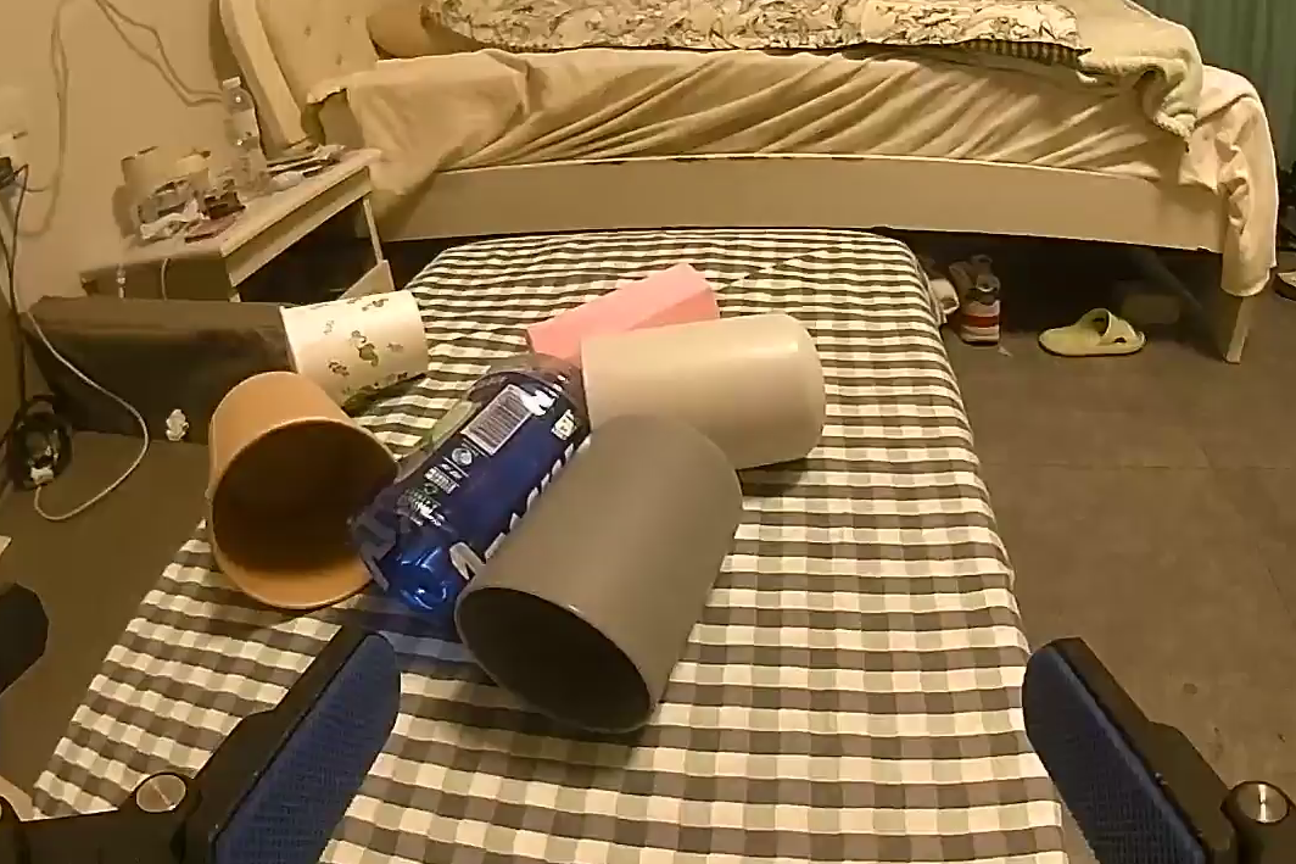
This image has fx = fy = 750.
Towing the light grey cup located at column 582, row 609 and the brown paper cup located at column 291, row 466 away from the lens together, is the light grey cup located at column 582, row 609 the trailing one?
yes
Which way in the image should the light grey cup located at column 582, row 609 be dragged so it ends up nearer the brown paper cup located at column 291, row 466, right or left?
left
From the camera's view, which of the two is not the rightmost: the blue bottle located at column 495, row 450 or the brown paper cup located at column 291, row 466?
the brown paper cup
